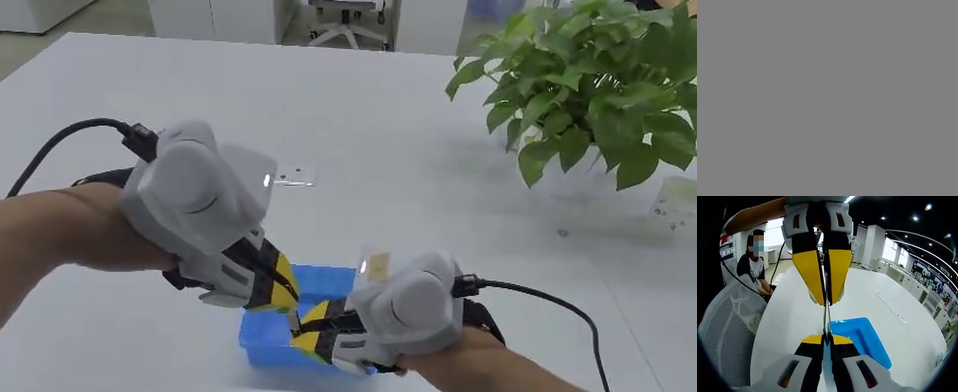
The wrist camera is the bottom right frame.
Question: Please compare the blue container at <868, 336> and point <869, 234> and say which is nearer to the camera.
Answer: The blue container at <868, 336> is nearer.

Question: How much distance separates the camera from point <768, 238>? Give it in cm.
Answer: The depth is 286.3 cm.

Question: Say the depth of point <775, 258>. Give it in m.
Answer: It's roughly 3.238 m from the lens.

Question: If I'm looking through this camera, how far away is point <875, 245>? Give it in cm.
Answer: Point <875, 245> sits about 314.6 cm away.

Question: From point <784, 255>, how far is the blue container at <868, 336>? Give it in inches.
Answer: Close to 189.7 in.

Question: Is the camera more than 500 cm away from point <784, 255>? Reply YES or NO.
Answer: NO

